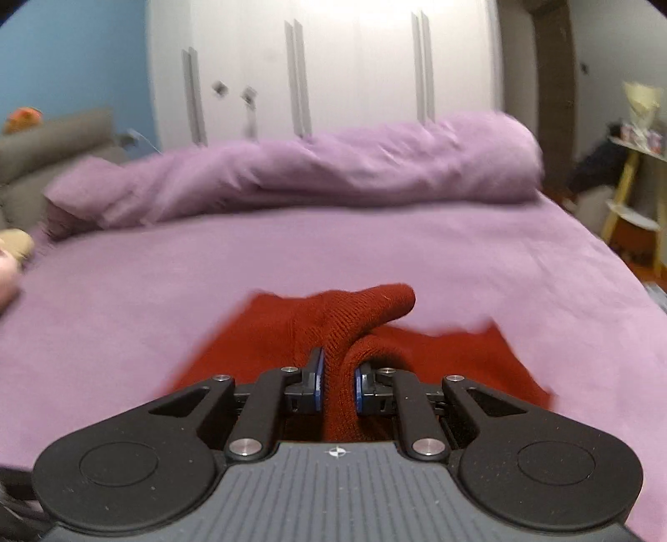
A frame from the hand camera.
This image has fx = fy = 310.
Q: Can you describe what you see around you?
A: I'm in a bedroom, with my gripper holding a piece of rust-red knitted fabric over a bed covered in light purple bedding. Behind the bed are tall white cupboard doors with long handles, next to a blue wall. A small stand with a few things on it is off to the right.
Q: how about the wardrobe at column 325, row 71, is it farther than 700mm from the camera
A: Yes
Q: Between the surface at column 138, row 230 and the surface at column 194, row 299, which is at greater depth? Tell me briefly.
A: The surface at column 138, row 230 lies farther out.
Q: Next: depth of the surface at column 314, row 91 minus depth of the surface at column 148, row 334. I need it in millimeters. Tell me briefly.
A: Roughly 1355mm farther from the camera.
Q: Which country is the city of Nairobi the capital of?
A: Nairobi is the capital of Kenya.
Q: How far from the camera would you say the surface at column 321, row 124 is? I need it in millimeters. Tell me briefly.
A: Approximately 1817mm.
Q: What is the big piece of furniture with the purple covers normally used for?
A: It's a bed, used for sleeping and resting.
